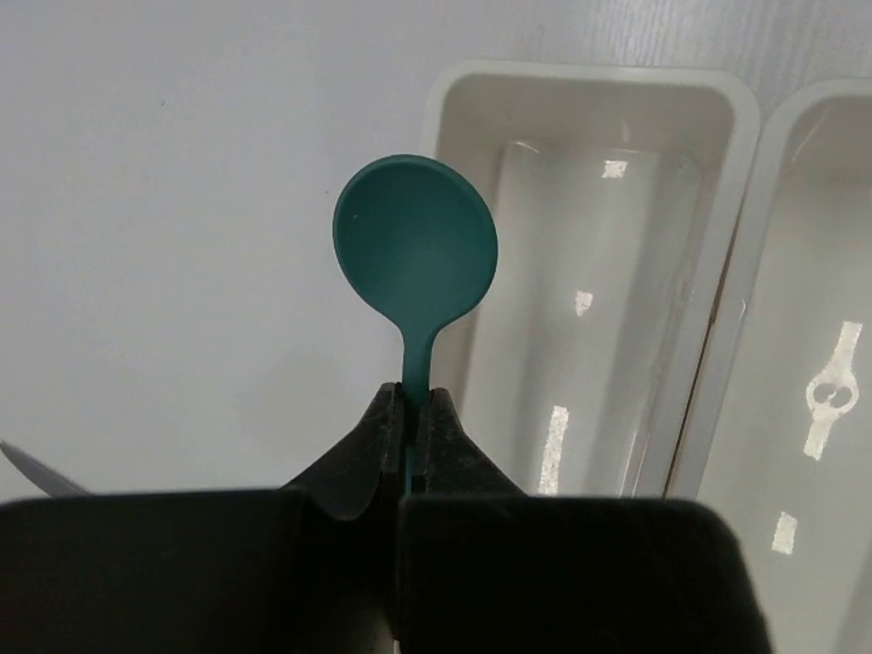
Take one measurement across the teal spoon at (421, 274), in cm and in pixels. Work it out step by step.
Physical size: about 3.6 cm
Opposite edges: (367, 301), (496, 237)
Size in the image = sqrt((496 - 367)^2 + (301 - 237)^2) = 144 px
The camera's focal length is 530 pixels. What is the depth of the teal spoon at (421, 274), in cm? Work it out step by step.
Depth = focal length * physical size / size in the image = 530 * 3.6 / 144 = 13.2 cm
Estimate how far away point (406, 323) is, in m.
0.134
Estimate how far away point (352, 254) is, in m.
0.132
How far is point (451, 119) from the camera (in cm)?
17.9
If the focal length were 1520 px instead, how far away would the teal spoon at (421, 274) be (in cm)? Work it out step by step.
Depth = focal length * physical size / size in the image = 1520 * 3.6 / 144 = 38.0 cm
